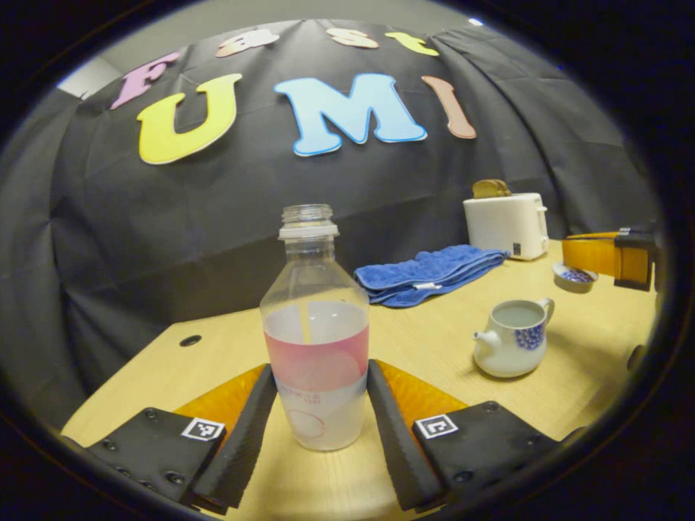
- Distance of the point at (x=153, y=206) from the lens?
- About 40.5 cm from the camera.
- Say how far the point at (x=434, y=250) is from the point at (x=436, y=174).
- Best guess: 22.5 cm.
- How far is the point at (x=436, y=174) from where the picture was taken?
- Roughly 53.4 cm from the viewpoint.
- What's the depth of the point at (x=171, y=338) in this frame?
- I'd estimate 40.9 cm.
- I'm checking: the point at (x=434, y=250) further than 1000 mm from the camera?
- No.
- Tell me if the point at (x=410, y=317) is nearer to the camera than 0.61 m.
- Yes.
